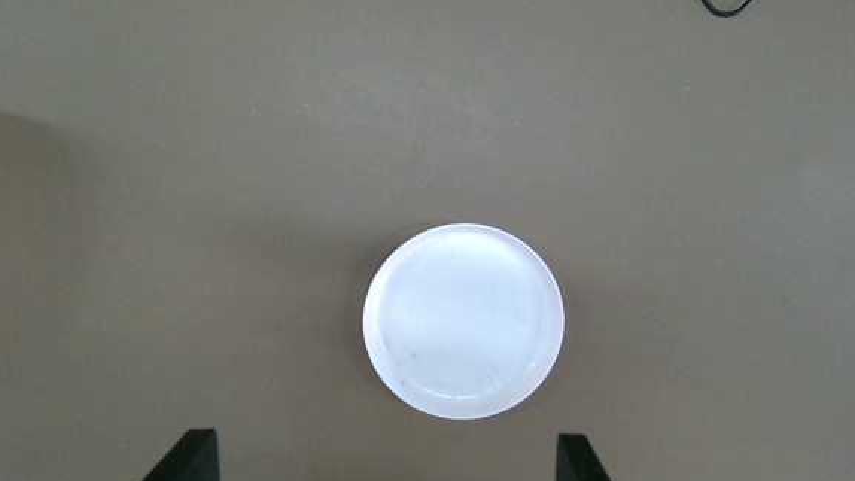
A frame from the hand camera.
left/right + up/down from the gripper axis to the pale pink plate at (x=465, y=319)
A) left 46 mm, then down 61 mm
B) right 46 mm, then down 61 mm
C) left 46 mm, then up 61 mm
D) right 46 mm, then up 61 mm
B

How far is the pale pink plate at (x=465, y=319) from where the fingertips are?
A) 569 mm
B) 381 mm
B

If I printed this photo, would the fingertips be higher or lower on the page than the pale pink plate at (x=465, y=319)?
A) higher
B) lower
B

